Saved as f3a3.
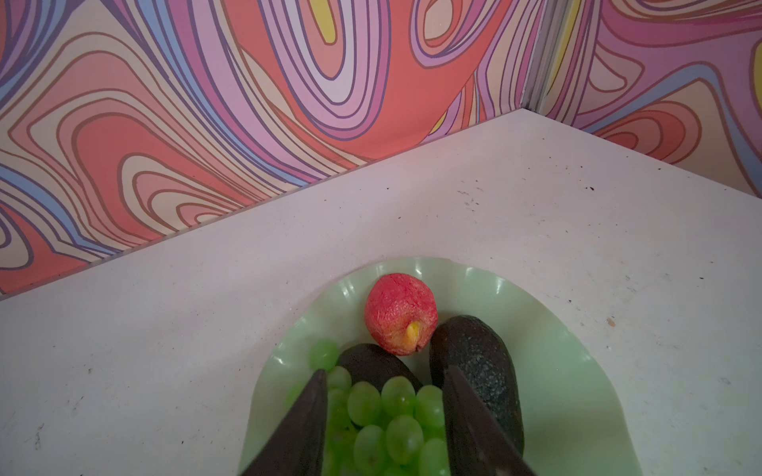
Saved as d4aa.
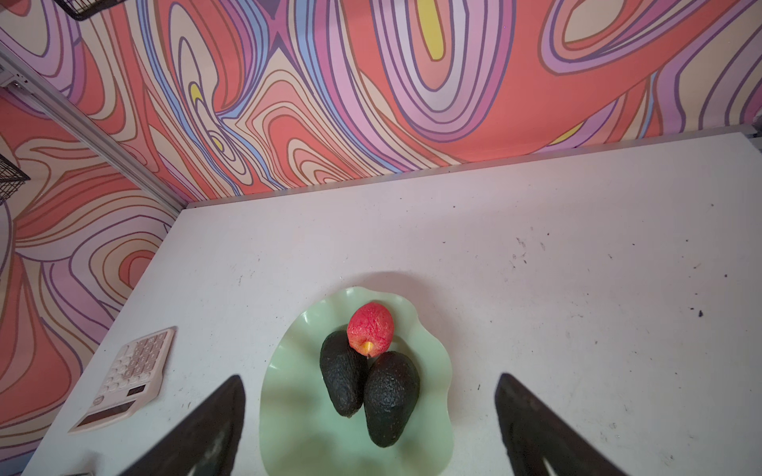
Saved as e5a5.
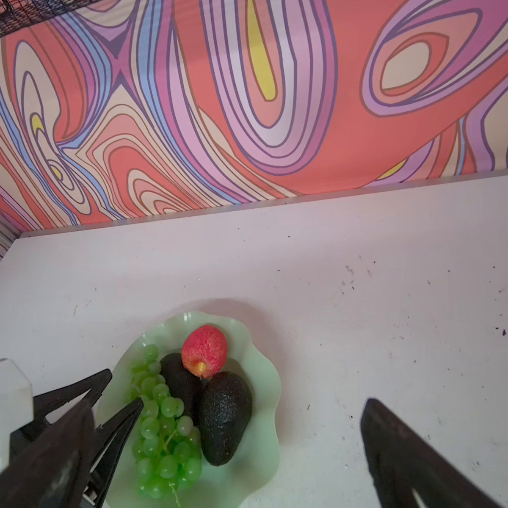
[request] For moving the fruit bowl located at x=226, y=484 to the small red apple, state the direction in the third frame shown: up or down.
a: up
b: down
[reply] a: up
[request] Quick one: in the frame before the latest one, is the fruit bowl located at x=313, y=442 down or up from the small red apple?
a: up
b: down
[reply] b: down
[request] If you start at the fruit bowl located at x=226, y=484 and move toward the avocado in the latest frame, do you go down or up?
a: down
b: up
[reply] b: up
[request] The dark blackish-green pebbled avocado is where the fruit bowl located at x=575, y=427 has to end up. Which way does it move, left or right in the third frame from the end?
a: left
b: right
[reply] a: left
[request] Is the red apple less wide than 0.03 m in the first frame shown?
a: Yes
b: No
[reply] b: No
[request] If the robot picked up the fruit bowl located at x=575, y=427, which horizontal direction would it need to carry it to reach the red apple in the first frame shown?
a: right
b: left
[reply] b: left
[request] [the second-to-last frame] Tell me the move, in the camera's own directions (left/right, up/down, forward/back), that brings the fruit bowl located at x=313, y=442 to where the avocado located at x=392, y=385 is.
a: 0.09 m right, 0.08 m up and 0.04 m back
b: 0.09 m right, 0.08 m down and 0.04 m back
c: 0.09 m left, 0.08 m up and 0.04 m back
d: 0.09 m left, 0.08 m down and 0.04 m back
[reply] a: 0.09 m right, 0.08 m up and 0.04 m back
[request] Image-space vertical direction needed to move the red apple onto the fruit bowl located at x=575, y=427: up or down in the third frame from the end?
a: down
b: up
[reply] a: down
